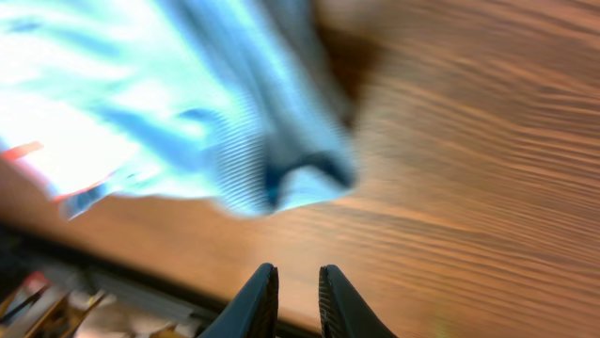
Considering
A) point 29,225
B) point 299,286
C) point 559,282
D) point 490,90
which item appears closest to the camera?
point 490,90

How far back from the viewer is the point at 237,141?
0.519 feet

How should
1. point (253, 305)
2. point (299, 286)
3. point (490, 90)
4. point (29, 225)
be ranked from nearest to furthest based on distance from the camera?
point (253, 305) < point (490, 90) < point (299, 286) < point (29, 225)

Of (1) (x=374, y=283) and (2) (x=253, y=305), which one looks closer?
(2) (x=253, y=305)

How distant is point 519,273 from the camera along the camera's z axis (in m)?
0.196

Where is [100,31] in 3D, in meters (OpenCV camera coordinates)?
(-0.105, -0.072, 0.157)

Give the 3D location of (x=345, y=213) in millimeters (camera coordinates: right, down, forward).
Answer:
(31, 30, 205)

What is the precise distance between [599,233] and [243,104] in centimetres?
20.1

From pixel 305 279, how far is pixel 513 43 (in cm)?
22.1

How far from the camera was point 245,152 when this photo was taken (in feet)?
0.524

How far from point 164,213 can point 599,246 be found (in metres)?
0.299

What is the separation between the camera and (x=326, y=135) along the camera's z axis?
168 millimetres

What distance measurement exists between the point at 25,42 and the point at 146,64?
78 millimetres

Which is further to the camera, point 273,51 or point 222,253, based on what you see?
point 222,253

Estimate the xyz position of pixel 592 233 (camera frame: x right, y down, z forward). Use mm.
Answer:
(158, 35, 165)

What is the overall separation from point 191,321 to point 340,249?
224 millimetres

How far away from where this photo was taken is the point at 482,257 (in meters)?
0.196

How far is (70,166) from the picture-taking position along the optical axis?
0.209 metres

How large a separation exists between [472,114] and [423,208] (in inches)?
2.57

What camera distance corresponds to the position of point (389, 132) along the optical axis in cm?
16.1

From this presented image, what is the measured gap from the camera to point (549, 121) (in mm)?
137

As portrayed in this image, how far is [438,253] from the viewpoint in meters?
0.205

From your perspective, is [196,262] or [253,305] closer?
[253,305]
